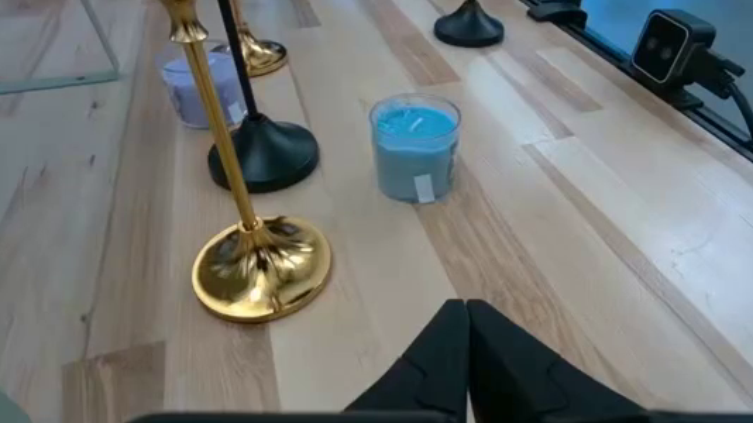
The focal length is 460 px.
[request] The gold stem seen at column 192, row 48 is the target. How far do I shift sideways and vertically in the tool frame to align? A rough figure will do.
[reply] 9 cm left, then 7 cm up.
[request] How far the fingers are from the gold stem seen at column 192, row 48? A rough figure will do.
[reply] 13 cm.
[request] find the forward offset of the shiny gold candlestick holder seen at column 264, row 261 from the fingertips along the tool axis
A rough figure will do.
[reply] 11 cm.
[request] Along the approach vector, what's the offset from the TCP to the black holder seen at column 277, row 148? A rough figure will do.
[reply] 19 cm.
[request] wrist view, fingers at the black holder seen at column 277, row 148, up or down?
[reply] Up.
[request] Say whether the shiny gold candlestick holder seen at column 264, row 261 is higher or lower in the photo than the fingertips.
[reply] Higher.
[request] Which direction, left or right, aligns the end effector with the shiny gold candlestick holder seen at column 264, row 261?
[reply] Left.
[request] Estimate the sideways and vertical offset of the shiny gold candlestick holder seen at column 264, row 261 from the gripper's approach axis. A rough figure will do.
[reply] 9 cm left, then 3 cm down.
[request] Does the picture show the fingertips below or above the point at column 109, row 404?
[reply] Above.
